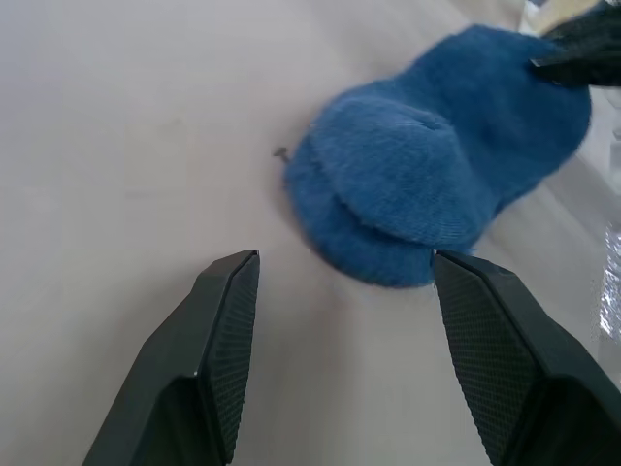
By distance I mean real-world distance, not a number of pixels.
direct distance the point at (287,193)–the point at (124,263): 2.1 inches
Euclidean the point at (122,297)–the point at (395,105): 4.2 inches
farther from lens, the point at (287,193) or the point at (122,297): the point at (287,193)
